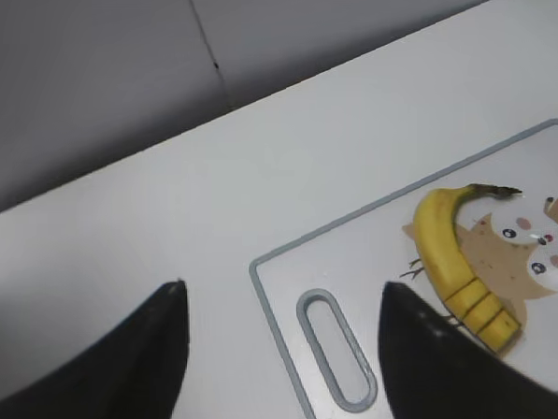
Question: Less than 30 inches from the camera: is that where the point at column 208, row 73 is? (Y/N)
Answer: Y

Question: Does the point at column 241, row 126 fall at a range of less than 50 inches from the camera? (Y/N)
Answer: Y

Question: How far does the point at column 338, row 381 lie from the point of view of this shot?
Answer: 16.0 inches from the camera.

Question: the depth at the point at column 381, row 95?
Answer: Its depth is about 22.1 inches.

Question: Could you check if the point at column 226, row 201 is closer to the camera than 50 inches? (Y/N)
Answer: Y

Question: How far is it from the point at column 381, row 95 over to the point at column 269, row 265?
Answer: My estimate is 10.0 inches.

